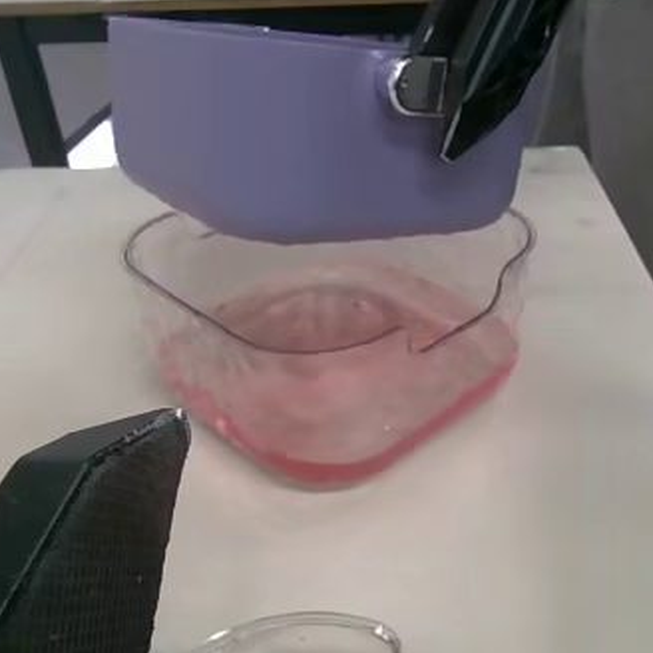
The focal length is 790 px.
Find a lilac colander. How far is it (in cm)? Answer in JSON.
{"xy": [303, 140], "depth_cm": 24.4}
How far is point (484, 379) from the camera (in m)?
0.365
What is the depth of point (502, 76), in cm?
24.3
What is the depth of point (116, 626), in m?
0.075
